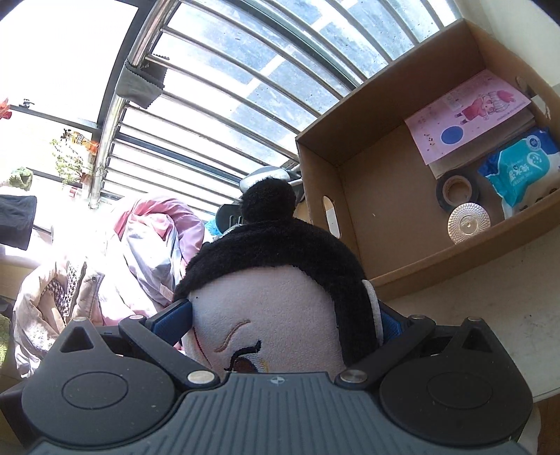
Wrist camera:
depth from camera for the white table seen at (490, 315)
A: 78 millimeters B: 376 millimeters C: 131 millimeters D: 222 millimeters
D

depth from camera for the black tape roll seen at (455, 191)
A: 605 millimeters B: 193 millimeters C: 414 millimeters D: 283 millimeters
D

depth from camera for the open cardboard box seen at (354, 210)
A: 280 millimeters B: 409 millimeters
B

depth from camera for the shiny round disc seen at (469, 222)
A: 169 millimeters B: 238 millimeters
B

